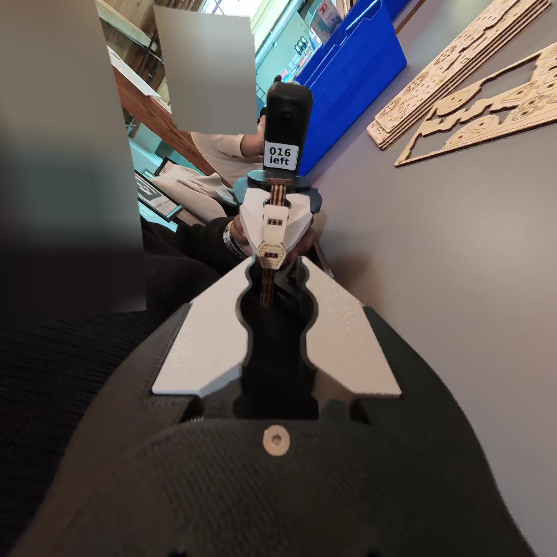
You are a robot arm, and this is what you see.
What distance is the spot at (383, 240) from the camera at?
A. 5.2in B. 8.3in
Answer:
B. 8.3in
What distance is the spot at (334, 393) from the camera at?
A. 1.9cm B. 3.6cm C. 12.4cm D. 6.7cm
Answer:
D. 6.7cm
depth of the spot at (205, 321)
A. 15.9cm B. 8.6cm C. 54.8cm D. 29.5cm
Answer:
B. 8.6cm
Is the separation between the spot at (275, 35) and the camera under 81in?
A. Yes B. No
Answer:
B. No
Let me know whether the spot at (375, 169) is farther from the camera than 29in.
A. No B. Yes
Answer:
A. No
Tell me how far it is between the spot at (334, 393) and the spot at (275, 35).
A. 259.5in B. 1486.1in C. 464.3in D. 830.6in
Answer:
A. 259.5in
